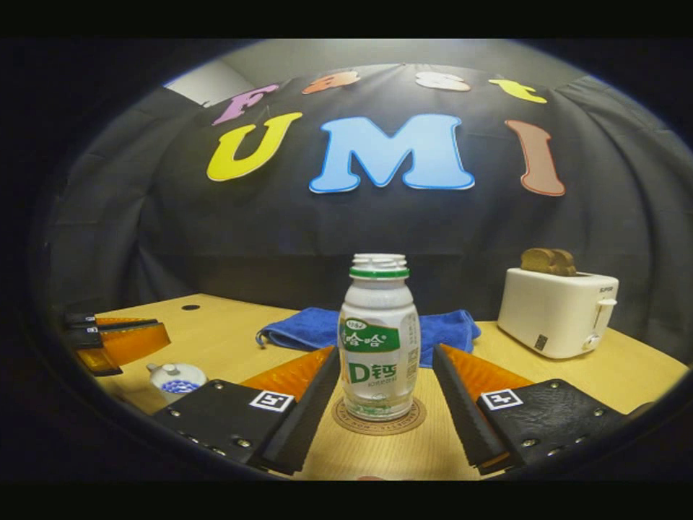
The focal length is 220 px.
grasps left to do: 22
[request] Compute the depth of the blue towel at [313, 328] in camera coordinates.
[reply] approx. 0.338 metres
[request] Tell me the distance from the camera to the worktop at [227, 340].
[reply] approx. 0.318 metres
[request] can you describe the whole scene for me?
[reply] a white bottle with a green label stands on a round coaster on a wooden table, between the gripper's two fingers. behind it are a crumpled blue towel and a white toaster with bread in it, and a small blue and white item sits off to the left. colorful letters are stuck to a black cloth backdrop.
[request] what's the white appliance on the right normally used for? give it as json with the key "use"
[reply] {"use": "toasting slices of bread"}
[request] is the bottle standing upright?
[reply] yes, the bottle is standing upright.
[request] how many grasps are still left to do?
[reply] 22 grasps
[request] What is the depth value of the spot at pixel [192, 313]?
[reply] approx. 0.435 metres
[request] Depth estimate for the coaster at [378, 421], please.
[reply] approx. 0.133 metres
